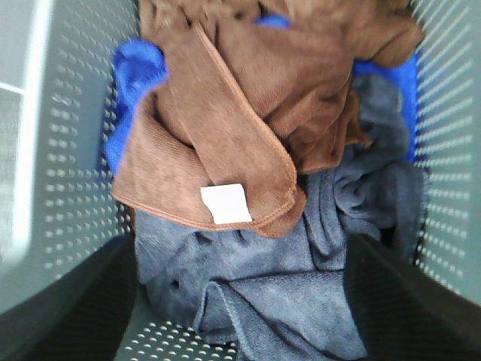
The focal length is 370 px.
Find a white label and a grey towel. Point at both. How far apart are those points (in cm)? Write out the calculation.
White label: at (226, 203), depth: about 24.5 cm
Grey towel: at (301, 301), depth: about 25.6 cm
Gap across the image: about 8.5 cm
Depth gap = 25.6 - 24.5 = 1.1 cm
Total distance = sqrt(gap across the image^2 + depth gap^2) = sqrt(8.5^2 + 1.1^2) = 8.6 cm
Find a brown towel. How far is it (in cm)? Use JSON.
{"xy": [248, 98], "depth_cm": 23.9}
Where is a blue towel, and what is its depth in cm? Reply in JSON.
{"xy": [134, 68], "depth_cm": 31.7}
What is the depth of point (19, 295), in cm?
22.8
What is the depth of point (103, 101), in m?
0.31
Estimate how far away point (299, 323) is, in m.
0.26
